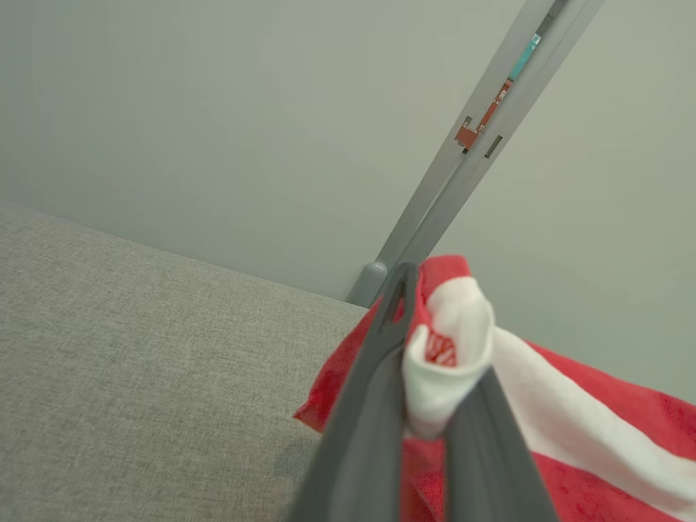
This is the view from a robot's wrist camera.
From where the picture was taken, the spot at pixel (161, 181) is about 56 centimetres away.
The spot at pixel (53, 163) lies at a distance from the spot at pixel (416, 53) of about 49 centimetres.
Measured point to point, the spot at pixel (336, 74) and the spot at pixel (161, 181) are 28 centimetres apart.
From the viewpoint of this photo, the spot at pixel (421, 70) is 46 centimetres away.
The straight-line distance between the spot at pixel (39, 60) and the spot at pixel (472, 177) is 54 centimetres.
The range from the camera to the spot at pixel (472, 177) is 54 centimetres.
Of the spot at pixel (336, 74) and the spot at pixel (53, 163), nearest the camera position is the spot at pixel (336, 74).
